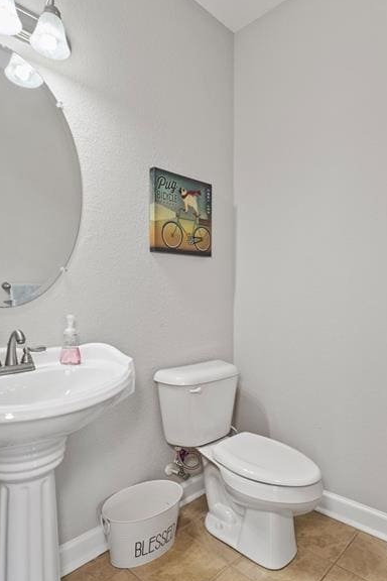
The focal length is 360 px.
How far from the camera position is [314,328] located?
5.76 ft

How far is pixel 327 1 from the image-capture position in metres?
1.73

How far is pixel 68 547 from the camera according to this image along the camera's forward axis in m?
1.36

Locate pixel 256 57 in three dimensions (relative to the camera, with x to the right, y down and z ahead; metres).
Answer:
(0.35, -1.26, 2.01)

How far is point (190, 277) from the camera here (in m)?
1.85

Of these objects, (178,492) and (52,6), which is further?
(178,492)

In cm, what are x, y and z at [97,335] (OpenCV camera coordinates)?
(-38, 18, 146)

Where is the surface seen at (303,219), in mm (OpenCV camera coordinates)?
(551, -352, 1808)

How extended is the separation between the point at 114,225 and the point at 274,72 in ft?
4.03

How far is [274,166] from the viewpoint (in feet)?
6.32

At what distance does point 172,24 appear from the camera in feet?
5.80

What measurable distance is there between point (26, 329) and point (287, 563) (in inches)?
52.6

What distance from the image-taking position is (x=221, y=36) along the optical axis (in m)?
2.04

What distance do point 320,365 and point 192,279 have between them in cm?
76

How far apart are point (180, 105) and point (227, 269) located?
0.87 m

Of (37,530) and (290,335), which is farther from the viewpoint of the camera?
(290,335)

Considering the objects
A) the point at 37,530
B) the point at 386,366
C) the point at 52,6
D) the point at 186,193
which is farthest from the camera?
the point at 186,193

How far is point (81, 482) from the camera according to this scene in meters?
1.41

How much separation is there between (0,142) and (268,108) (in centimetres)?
135

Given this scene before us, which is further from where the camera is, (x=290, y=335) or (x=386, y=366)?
(x=290, y=335)

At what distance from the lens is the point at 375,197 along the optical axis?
1.57 metres

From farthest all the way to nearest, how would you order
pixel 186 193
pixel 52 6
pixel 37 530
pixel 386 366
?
pixel 186 193 → pixel 386 366 → pixel 52 6 → pixel 37 530

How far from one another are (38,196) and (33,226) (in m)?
0.11
